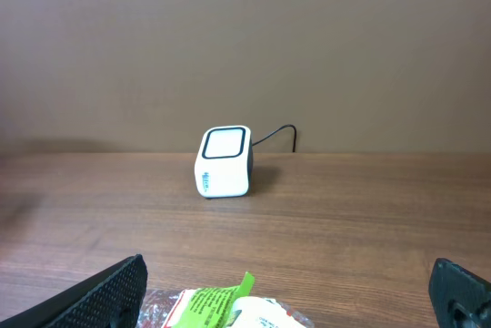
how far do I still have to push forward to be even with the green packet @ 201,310 4.3 inches
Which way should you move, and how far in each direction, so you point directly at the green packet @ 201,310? Left 3.0 inches; down 6.1 inches
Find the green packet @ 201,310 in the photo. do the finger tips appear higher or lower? Higher
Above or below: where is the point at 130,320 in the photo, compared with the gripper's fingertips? Below
